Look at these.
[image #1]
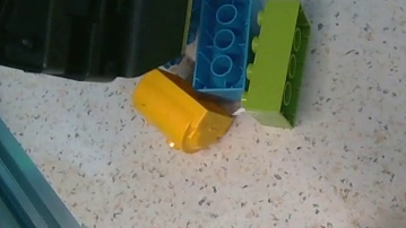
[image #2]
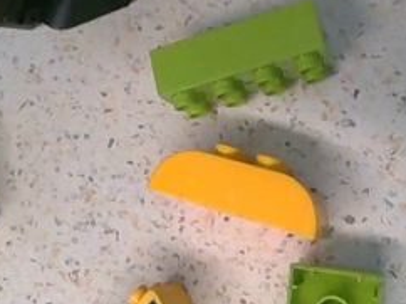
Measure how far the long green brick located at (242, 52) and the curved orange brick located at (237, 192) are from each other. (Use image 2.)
5.0 cm
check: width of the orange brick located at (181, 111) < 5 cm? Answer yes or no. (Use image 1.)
yes
